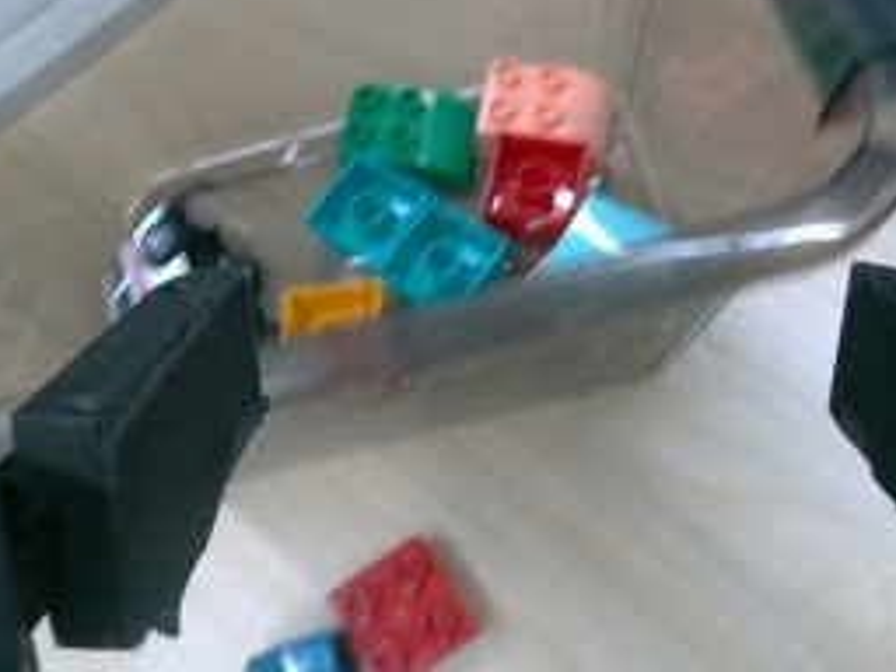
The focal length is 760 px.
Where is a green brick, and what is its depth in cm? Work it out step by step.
Location: (411, 124)
Edge pixels: (349, 116), (475, 147)
Apparent span = sqrt((475 - 349)^2 + (147 - 116)^2) = 130 px
Actual span ≈ 4.7 cm
Depth = focal length * actual span / apparent span = 760 * 4.7 / 130 = 27.5 cm
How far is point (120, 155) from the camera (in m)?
0.310
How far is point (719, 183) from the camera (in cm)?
22.3
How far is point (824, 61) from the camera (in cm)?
15.5
